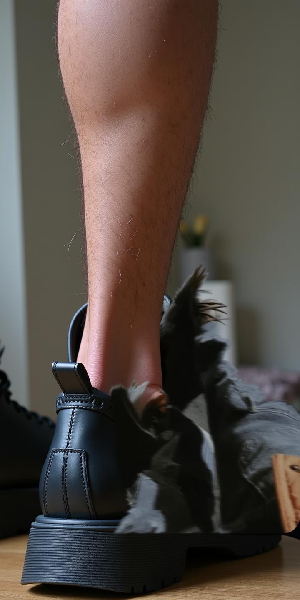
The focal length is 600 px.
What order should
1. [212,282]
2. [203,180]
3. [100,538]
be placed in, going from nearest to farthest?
[100,538], [212,282], [203,180]

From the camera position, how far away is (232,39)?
4395mm

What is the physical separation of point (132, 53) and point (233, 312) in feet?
11.4

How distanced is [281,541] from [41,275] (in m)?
2.09

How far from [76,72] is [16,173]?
6.79ft

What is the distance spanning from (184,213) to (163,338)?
128 millimetres

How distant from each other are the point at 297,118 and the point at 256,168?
45 cm

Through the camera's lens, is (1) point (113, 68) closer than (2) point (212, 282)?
Yes

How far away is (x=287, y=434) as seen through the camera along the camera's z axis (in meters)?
0.51

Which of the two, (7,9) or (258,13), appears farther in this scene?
(258,13)

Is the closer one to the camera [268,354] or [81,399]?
[81,399]

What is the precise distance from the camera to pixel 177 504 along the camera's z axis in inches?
17.8

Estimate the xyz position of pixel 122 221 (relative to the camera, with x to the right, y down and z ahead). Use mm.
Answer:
(-23, -65, 497)

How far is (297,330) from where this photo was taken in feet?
14.1

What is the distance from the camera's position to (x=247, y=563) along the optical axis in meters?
0.54

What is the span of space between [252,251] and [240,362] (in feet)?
2.70

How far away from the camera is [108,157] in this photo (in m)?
0.50

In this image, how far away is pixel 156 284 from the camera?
1.68 ft

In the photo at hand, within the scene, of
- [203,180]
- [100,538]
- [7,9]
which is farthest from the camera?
[203,180]

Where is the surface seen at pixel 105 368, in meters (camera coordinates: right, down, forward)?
(-0.04, 0.06, 0.48)

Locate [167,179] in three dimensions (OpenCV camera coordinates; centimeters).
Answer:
(1, -10, 50)

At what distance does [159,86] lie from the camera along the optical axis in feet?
1.60

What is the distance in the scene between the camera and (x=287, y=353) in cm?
427
